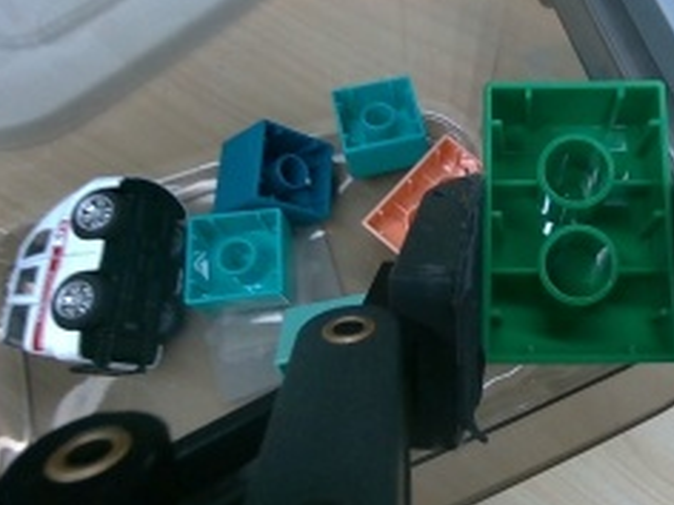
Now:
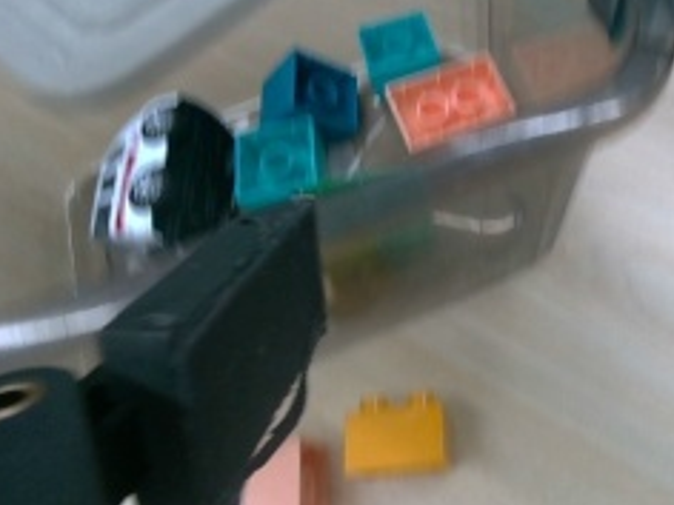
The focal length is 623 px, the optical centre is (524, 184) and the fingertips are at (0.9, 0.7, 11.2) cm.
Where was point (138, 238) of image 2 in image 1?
[61, 356]
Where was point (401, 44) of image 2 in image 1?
[381, 115]
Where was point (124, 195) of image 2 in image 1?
[47, 297]
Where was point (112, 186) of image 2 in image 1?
[33, 279]
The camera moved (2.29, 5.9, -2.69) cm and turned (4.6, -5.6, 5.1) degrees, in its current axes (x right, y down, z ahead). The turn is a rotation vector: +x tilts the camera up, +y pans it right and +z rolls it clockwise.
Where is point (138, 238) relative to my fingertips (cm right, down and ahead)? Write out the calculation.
Match in image 1: (61, 356)
Lens distortion: small
Corrected for the turn = (61, 356) rotated by (-4.6, 5.6, -5.1) degrees = (157, 435)
Parallax in y = 435 - 238 = 197 px
Pixels from centre = 435 - 184 = 251 px
Depth = (focal length · move down - pixels from centre · move ahead) / parallax = (623 · 5.9 - 251 · (-2.69)) / 197 = (3675.7 - (-675.19)) / 197 = 4350.89 / 197 = 22.1 cm
Right of the camera = (x - centre x) · depth / focal length = (138 - 524) · 22.1 / 623 = -13.7 cm
Down from the camera = (y - centre y) · depth / focal length = (238 - 184) · 22.1 / 623 = 1.9 cm
From the fingertips = (right, down, depth) - fingertips = (-13.7, 1.9, 22.1) - (0.9, 0.7, 11.2) = (-14.6, 1.2, 10.9) cm
Between the fingers? no
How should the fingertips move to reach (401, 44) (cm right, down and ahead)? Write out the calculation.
Match in image 1: (381, 115)
Lens distortion: small
Corrected for the turn = (381, 115) rotated by (-4.6, 5.6, -5.1) degrees = (441, 176)
Parallax in y = 176 - 44 = 132 px
Pixels from centre = 176 - 184 = -8 px
Depth = (focal length · move down - pixels from centre · move ahead) / parallax = (623 · 5.9 - (-8) · (-2.69)) / 132 = (3675.7 - 21.52) / 132 = 3654.18 / 132 = 27.7 cm
Right of the camera = (x - centre x) · depth / focal length = (401 - 524) · 27.7 / 623 = -5.5 cm
Down from the camera = (y - centre y) · depth / focal length = (44 - 184) · 27.7 / 623 = -6.2 cm
From the fingertips = (right, down, depth) - fingertips = (-5.5, -6.2, 27.7) - (0.9, 0.7, 11.2) = (-6.4, -6.9, 16.5) cm
Between the fingers? no
